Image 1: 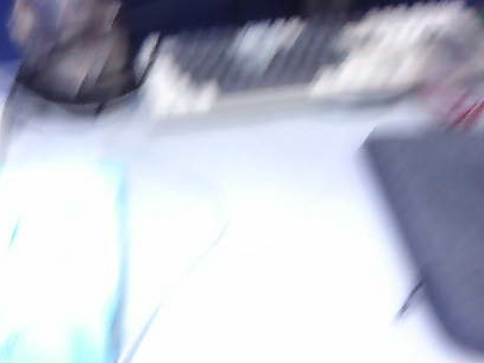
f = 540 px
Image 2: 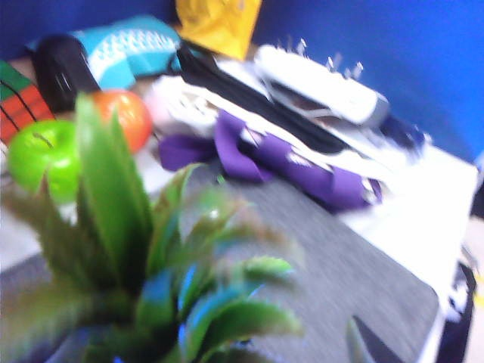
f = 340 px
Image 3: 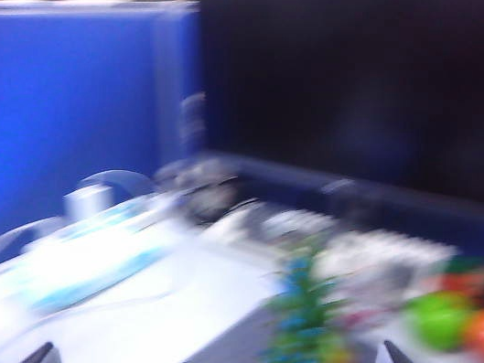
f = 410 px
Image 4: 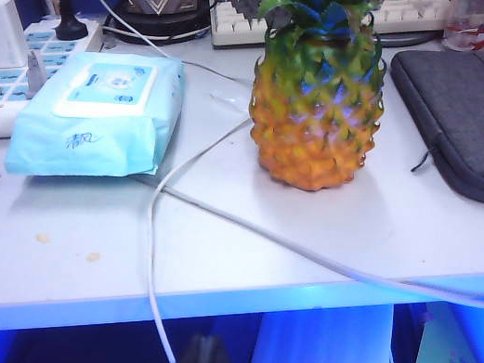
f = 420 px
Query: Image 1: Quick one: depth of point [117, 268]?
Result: around 15.8 inches
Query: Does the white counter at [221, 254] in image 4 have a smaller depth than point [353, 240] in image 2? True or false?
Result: true
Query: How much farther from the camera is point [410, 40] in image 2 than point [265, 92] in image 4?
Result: 8.4 inches
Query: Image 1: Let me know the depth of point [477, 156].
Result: around 21.2 inches
